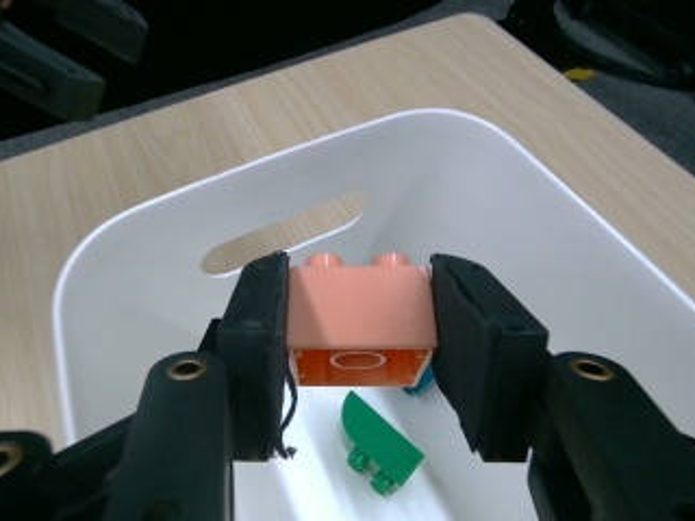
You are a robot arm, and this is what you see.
Prompt: Camera-to-green brick near (381, 446) range?
Response: about 229mm

Prompt: Relative to the salmon-pink brick near (359, 322), how far back does the surface at (100, 307) sit?
Response: about 72mm

Prompt: Which of these two is further from the camera: the surface at (100, 318), the surface at (559, 61)?
Response: the surface at (559, 61)

Prompt: How far back from the lens is the surface at (333, 439)?
Response: about 264mm

Prompt: What distance is the surface at (120, 326) from the camera at?
Response: about 182mm

Prompt: Seen from the camera, which is farther off, the surface at (498, 265) or the surface at (548, 363)?
Response: the surface at (498, 265)

